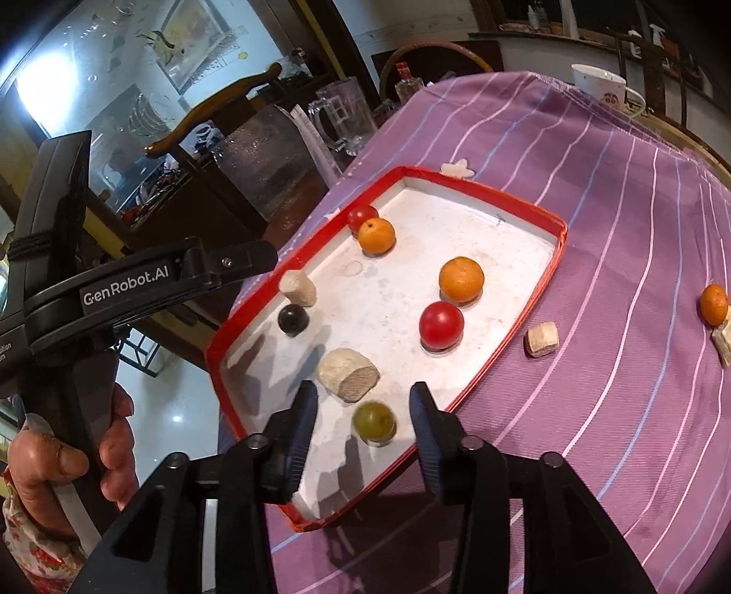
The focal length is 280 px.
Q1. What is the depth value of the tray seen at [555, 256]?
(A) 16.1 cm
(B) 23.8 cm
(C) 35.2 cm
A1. (A) 16.1 cm

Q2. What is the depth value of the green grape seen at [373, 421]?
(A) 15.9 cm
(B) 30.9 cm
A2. (A) 15.9 cm

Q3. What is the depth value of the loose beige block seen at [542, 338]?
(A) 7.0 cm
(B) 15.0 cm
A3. (B) 15.0 cm

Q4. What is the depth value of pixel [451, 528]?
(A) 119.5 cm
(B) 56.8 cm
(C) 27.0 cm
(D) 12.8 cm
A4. (D) 12.8 cm

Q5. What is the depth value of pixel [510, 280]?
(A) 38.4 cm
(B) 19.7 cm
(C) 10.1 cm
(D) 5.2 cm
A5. (B) 19.7 cm

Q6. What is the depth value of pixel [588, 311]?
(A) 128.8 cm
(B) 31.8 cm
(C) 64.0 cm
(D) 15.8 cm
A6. (D) 15.8 cm

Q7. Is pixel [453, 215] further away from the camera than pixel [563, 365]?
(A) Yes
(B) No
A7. (A) Yes

